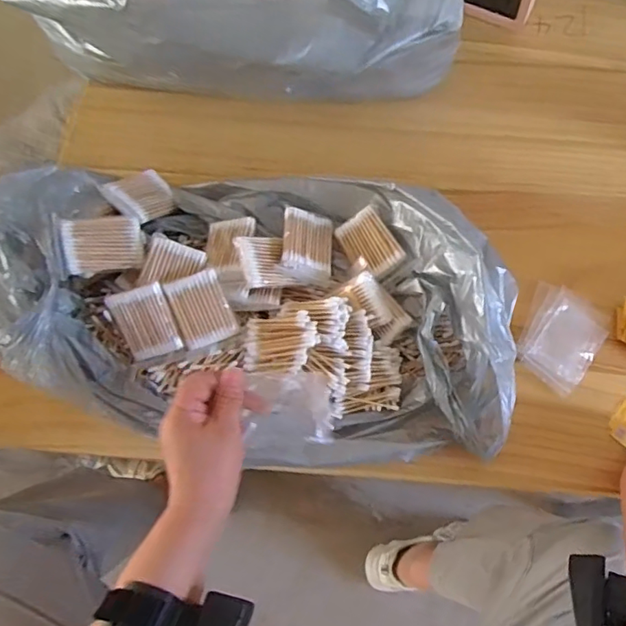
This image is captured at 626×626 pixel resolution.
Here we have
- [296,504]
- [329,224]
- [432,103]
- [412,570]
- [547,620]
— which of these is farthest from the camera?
[296,504]

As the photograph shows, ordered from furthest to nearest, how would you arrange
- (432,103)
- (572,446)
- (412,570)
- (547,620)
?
(412,570), (432,103), (572,446), (547,620)

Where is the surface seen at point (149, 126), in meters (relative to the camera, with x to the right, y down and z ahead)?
(-0.222, -0.259, 0.808)

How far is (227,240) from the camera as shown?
2.011 feet

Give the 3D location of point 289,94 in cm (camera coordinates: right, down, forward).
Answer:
(-2.5, -27.4, 70.3)

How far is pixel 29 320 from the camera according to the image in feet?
1.756

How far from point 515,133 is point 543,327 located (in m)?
0.304

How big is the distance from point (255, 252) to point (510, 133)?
0.409 meters

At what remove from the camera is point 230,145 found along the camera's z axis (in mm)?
779

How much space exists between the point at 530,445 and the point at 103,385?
1.442 ft

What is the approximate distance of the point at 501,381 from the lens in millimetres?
496

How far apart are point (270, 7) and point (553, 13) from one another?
53.3cm

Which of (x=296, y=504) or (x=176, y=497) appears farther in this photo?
(x=296, y=504)

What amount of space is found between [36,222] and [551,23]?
0.751 m

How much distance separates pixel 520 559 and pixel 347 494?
445mm

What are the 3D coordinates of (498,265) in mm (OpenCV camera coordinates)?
(213, -53, 591)

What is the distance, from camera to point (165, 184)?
2.224ft

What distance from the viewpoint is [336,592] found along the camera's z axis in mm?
943

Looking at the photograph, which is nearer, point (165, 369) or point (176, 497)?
point (176, 497)

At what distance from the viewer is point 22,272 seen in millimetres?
565

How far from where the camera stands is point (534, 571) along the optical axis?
1.827ft

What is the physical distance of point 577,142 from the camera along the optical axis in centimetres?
71.7

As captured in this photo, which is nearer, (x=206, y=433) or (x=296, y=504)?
(x=206, y=433)
